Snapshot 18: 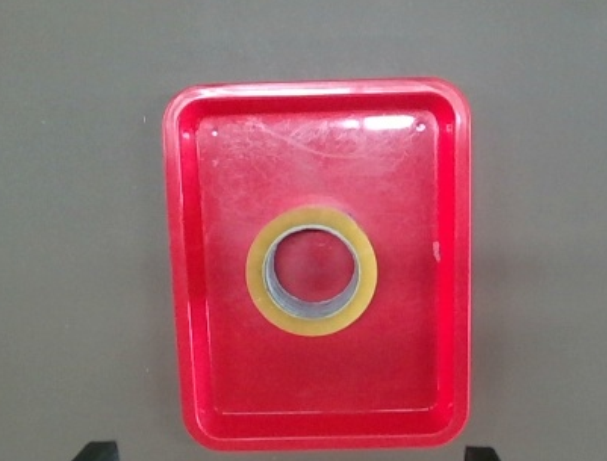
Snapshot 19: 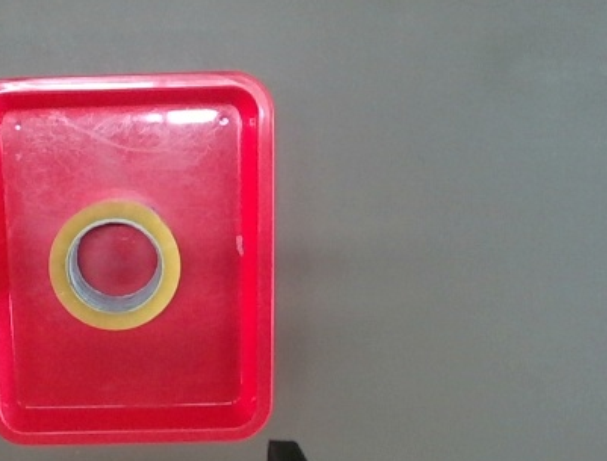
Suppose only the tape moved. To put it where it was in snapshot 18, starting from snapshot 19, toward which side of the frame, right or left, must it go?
right

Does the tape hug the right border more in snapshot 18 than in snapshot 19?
yes

